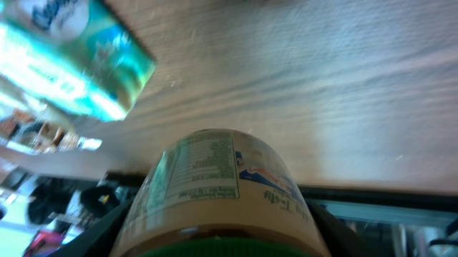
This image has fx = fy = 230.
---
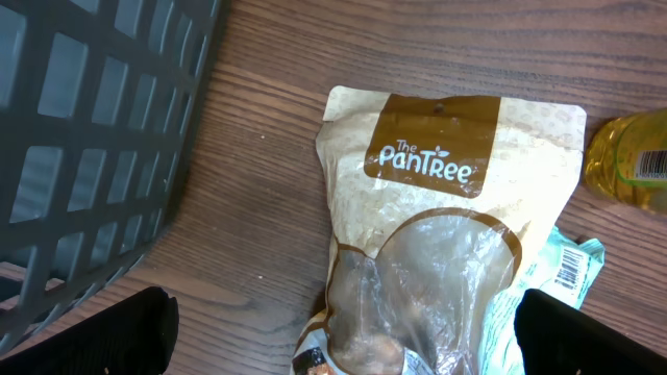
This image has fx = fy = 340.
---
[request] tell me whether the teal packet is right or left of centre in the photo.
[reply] right
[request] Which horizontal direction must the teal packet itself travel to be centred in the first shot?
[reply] right
